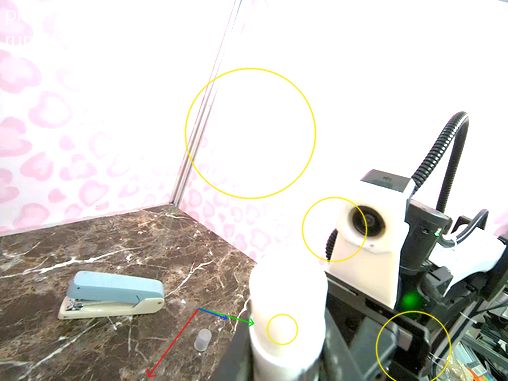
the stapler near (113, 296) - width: 7 centimeters
